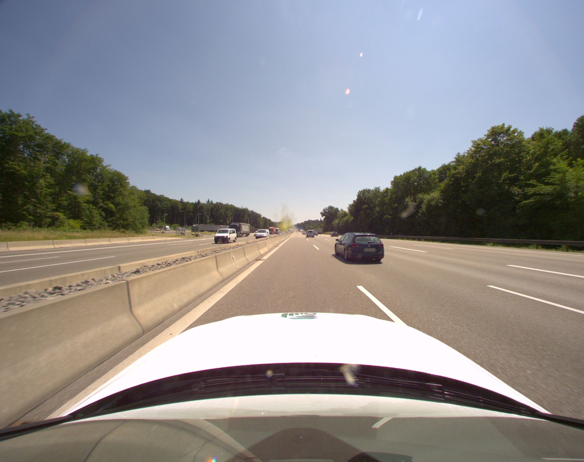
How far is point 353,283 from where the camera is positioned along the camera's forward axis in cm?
636

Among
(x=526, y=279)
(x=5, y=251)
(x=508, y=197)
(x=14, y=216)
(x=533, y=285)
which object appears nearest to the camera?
(x=533, y=285)

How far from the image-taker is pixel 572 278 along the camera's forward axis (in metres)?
6.81

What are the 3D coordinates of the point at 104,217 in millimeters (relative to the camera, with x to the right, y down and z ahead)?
(-62853, -3880, 71552)

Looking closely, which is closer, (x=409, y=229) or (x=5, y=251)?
(x=5, y=251)

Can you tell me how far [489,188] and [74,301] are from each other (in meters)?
35.4

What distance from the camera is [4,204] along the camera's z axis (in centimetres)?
4562

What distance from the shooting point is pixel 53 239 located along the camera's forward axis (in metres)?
25.9

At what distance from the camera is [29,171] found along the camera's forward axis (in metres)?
45.8

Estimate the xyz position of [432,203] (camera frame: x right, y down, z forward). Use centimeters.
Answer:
(2280, -436, 3645)

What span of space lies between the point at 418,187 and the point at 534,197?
31.5 meters

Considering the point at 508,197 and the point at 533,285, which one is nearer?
the point at 533,285

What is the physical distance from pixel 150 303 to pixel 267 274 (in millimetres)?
4413

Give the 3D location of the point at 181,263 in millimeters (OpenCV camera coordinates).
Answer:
(-2987, 875, 5693)

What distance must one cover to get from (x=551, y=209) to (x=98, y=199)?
309ft

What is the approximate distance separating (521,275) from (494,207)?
26449 millimetres

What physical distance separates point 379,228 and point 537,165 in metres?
44.2

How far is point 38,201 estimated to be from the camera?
46.3m

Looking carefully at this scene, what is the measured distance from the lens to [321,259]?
459 inches

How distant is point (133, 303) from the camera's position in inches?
130

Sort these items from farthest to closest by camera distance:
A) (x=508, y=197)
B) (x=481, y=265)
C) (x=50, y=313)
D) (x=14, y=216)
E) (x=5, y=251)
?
(x=14, y=216) → (x=508, y=197) → (x=5, y=251) → (x=481, y=265) → (x=50, y=313)

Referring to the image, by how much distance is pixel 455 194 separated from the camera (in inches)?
1347

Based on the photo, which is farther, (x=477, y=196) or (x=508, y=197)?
(x=477, y=196)
